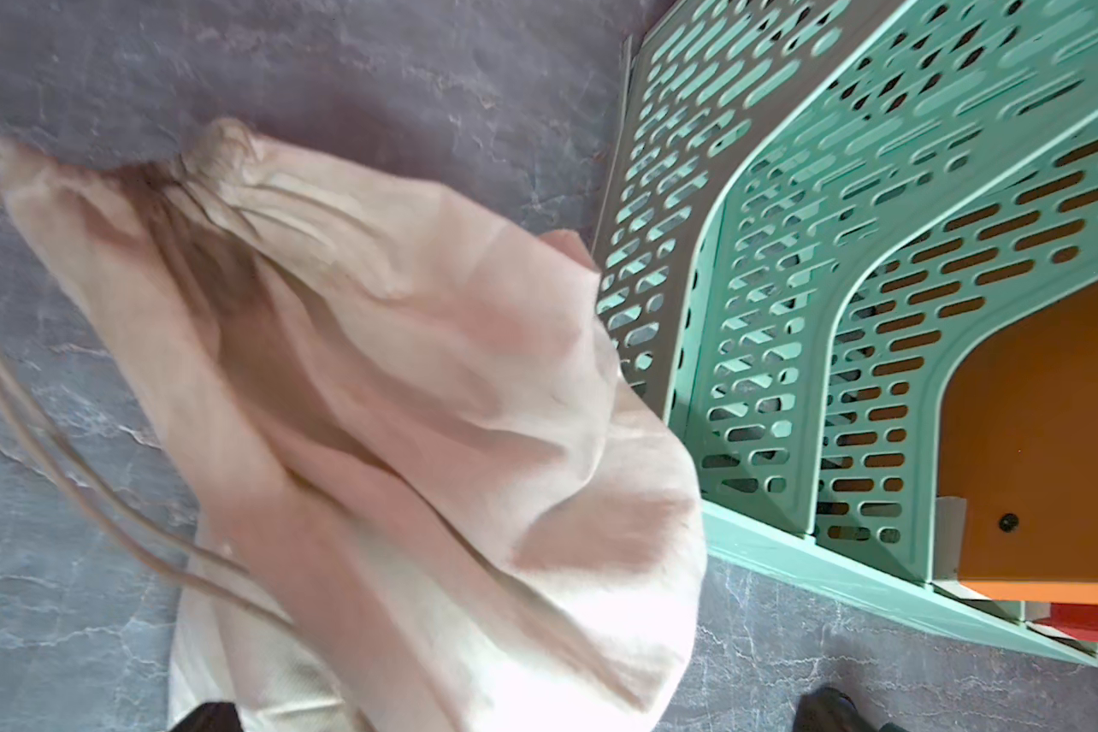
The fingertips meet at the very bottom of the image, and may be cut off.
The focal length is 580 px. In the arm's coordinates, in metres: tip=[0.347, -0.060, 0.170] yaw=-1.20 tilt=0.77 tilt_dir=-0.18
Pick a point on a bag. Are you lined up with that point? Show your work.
Bag: pixel (440, 579)
Where the gripper would land if lowered straight down: (465, 686)
Error right in the picture ≈ -0.004 m
Error up in the picture ≈ 0.020 m
Picture right, in the arm's axes = (cos(yaw), sin(yaw)) = (cos(-1.20), sin(-1.20)) = (0.362, -0.932)
Picture up, in the arm's axes = (-sin(yaw), cos(yaw)) = (0.932, 0.362)
Move = error right * picture right + error up * picture up = -0.004 * (0.362, -0.932) + 0.020 * (0.932, 0.362) = (0.017, 0.011) m
Target = tip + move = (0.347, -0.060) + (0.017, 0.011) = (0.364, -0.049) m
Distance to move = sqrt(0.017^2 + 0.011^2) = 0.02025 m
Lined up (within 0.02 m)? 0.02025 >= 0.02, so no
